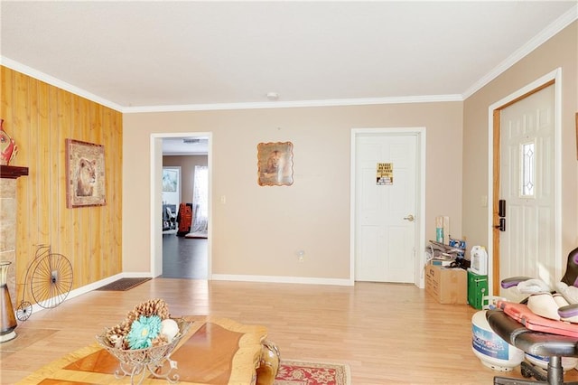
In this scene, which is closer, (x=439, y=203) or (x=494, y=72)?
(x=494, y=72)

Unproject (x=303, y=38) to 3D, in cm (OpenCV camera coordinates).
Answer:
(12, -126, 257)

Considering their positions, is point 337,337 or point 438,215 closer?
point 337,337

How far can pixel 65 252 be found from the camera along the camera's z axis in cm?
367

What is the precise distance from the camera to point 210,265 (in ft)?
15.0

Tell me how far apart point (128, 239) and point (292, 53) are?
3640 mm

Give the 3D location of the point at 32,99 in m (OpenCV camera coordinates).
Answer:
(-2.67, -0.96, 3.26)

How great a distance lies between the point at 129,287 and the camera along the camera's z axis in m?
4.13

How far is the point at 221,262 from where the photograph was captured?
179 inches

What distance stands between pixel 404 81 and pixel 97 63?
3.24 m

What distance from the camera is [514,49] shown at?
9.08 ft

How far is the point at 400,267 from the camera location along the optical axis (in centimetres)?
438

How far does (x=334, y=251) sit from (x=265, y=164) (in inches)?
61.4

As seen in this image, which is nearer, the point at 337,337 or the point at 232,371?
the point at 232,371

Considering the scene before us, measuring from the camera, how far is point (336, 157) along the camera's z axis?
434 cm

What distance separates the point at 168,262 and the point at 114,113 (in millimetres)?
2731

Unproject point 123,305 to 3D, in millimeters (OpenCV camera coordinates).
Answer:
(-1864, 1265, 3520)

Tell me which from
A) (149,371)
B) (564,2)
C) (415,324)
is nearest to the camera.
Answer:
(149,371)

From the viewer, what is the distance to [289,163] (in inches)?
174

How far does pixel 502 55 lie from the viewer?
2.90m

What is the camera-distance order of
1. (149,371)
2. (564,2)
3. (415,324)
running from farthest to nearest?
1. (415,324)
2. (564,2)
3. (149,371)

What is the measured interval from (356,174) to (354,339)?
7.62 ft

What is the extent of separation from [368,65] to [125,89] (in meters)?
2.89
